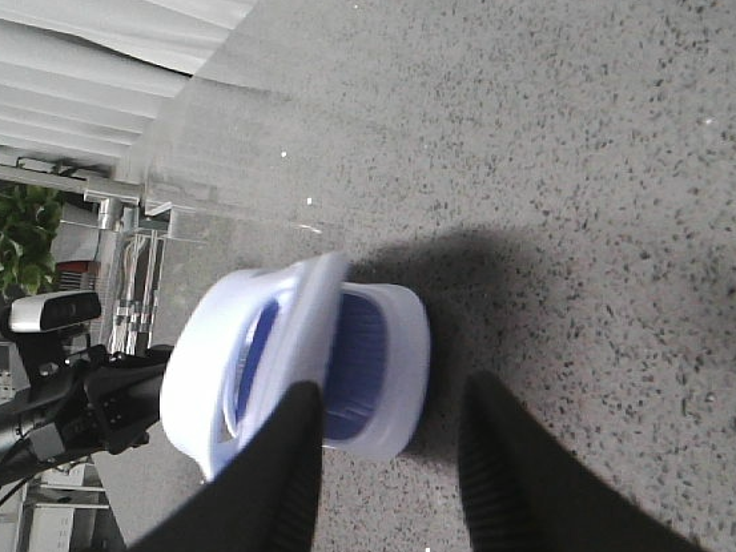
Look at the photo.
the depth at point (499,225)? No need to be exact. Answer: 268 mm
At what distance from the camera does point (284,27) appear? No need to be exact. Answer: 578 mm
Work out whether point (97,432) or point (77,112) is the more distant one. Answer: point (77,112)
